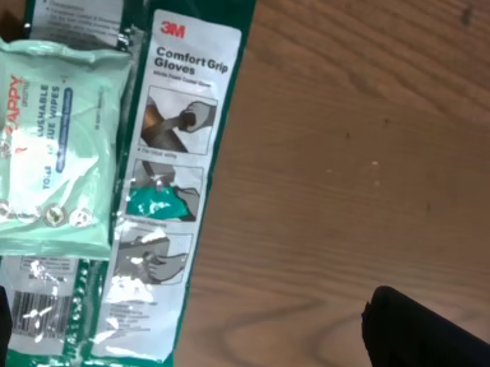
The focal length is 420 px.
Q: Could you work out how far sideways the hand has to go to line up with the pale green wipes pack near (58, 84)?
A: Roughly 6.9 cm left for the pale green wipes pack near (58, 84).
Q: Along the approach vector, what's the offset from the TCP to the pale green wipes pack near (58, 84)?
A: Roughly 15.0 cm ahead of the tips.
